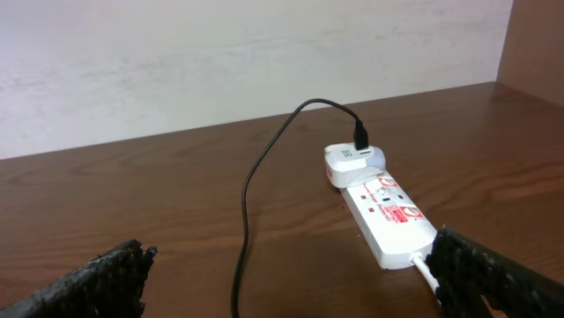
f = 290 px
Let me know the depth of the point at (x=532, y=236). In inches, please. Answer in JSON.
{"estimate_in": 11.3}
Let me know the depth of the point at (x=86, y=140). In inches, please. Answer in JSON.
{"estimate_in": 23.6}
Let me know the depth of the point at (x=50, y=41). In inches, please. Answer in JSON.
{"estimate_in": 19.8}
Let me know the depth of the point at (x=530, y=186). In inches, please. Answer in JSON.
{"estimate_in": 13.7}
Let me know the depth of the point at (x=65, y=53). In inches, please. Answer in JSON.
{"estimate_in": 20.3}
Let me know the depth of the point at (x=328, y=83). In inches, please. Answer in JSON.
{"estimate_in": 23.8}
